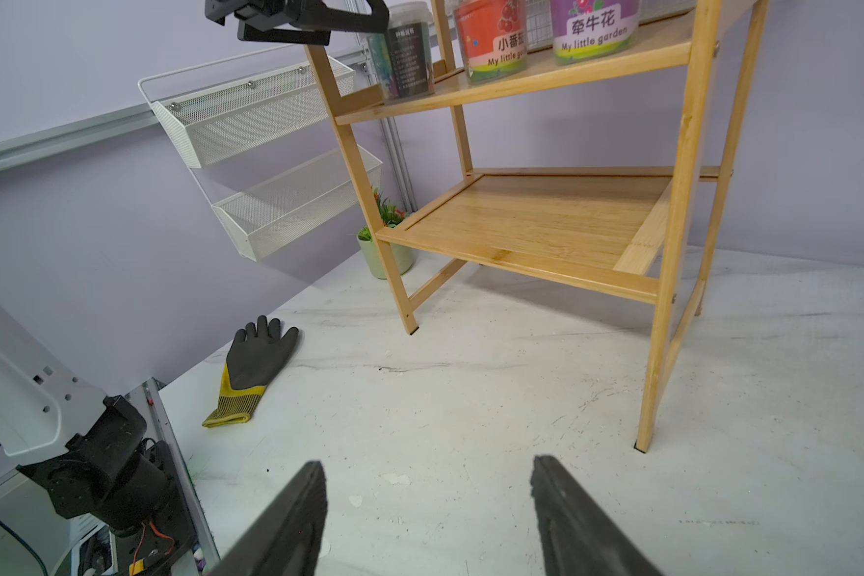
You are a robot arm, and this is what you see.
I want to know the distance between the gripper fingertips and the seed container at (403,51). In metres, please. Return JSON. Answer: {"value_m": 0.338}
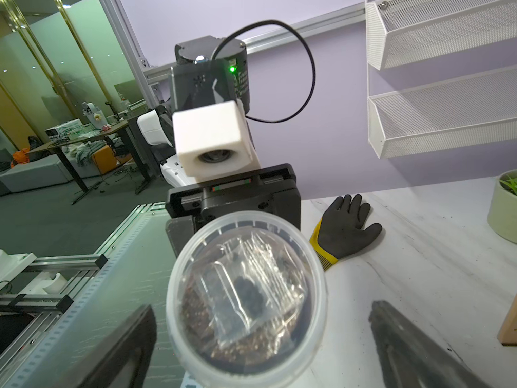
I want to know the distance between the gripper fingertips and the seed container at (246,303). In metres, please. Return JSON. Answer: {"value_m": 0.008}
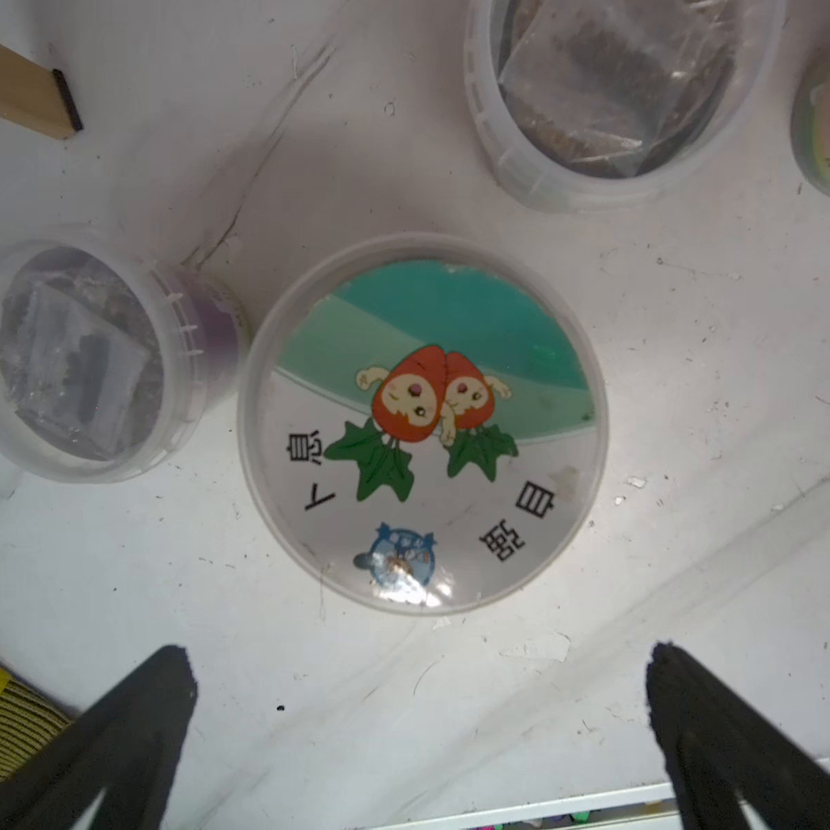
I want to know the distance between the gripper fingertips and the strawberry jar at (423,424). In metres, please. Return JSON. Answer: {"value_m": 0.048}
